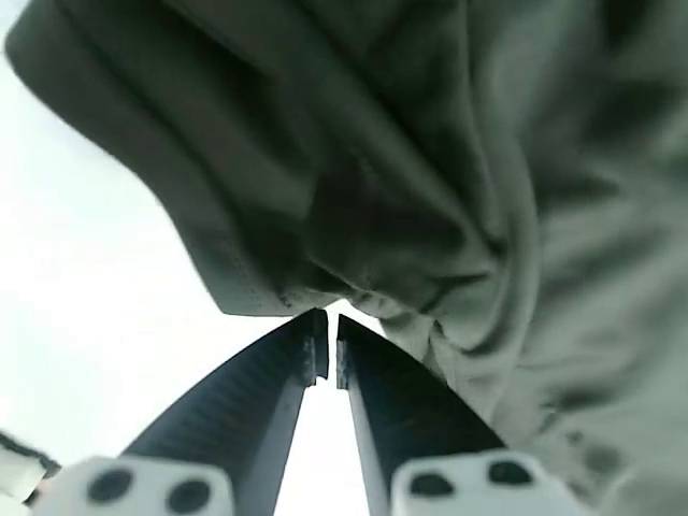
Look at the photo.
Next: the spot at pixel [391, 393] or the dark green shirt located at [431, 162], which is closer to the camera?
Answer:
The spot at pixel [391, 393]
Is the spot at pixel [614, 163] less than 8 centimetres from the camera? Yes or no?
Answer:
No
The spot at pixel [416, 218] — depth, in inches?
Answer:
4.9 inches
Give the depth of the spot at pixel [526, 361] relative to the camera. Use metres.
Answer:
0.149 metres
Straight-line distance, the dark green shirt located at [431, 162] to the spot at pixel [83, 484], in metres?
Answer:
0.096 metres
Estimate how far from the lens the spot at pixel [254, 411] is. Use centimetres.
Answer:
9.4 centimetres
